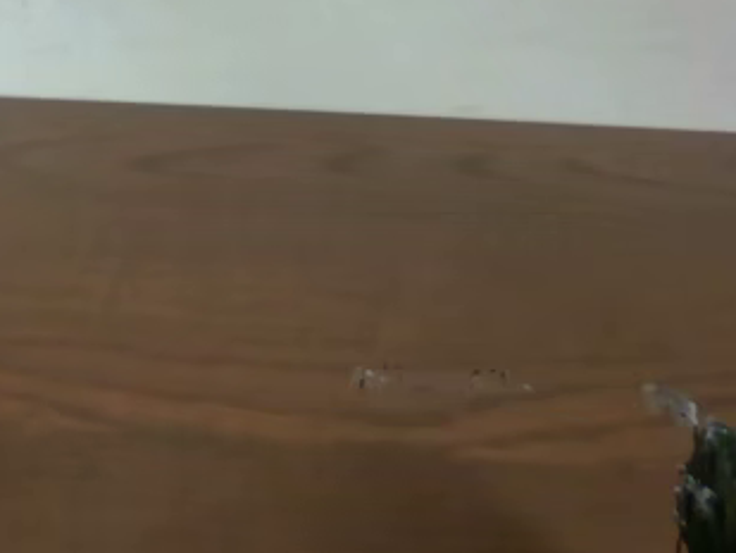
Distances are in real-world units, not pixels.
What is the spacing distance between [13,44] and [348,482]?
1.484 feet

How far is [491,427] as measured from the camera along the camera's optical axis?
34.4 centimetres

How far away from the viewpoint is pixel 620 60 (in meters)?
0.59

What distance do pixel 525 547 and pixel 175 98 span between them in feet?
1.43

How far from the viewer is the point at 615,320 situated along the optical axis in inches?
16.33

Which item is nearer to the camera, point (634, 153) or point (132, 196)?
point (132, 196)

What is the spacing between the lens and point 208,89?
592mm

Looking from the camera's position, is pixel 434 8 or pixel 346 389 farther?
pixel 434 8

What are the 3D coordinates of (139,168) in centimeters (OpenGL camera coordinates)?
(-15.6, 7.4, -50.8)

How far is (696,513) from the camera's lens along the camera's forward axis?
9.8cm

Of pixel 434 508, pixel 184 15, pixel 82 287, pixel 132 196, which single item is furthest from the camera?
pixel 184 15

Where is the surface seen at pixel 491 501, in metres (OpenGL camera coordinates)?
(0.046, -0.086, -0.311)

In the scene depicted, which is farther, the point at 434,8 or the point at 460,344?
the point at 434,8

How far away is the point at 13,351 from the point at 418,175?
0.29 meters

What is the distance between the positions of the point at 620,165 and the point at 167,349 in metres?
0.36

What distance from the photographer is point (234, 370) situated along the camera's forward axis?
0.36 metres

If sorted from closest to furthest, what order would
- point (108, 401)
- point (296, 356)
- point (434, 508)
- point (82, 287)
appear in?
point (434, 508)
point (108, 401)
point (296, 356)
point (82, 287)

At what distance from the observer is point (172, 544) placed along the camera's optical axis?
28.1 centimetres

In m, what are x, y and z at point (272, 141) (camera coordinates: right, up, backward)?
(-0.071, 0.099, -0.558)

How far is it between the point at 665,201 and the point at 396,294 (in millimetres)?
217

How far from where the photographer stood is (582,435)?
0.35 meters

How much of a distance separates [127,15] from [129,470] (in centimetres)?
38.2

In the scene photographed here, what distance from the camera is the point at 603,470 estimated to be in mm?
331
